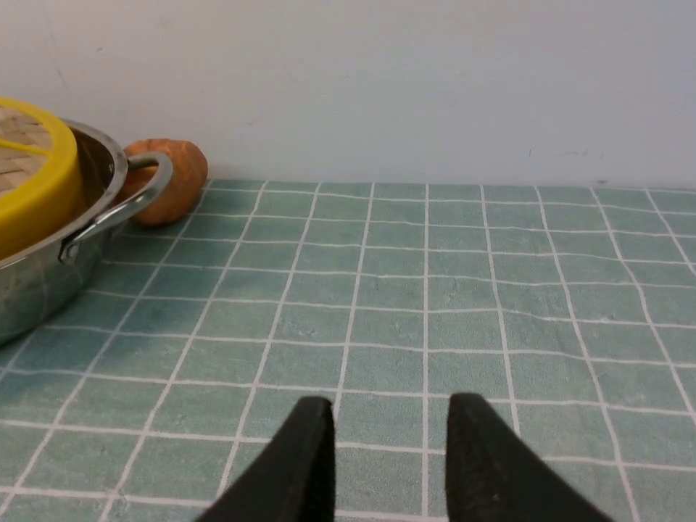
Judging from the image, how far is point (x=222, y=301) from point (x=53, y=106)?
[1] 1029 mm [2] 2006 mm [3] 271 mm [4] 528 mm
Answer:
[3]
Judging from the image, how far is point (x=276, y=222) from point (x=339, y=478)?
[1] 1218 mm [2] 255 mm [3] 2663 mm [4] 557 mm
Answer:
[2]
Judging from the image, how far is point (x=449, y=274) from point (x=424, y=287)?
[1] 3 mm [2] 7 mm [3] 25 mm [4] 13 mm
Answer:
[3]
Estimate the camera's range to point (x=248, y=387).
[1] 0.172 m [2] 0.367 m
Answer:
[2]
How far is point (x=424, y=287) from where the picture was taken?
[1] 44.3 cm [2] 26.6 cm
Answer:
[1]
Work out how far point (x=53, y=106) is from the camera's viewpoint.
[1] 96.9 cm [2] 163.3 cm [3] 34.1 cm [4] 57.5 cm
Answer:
[4]
